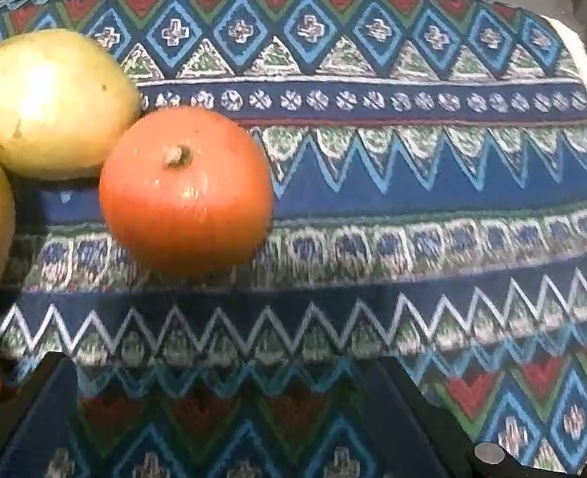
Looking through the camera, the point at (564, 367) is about 0.163 m away.
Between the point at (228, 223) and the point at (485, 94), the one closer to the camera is the point at (228, 223).
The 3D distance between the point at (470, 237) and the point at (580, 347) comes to 0.074 m.
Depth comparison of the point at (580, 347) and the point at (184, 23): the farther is the point at (184, 23).
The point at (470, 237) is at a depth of 0.189 m.
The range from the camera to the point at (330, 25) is 0.214 m.
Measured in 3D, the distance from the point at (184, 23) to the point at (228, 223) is 0.131 m.
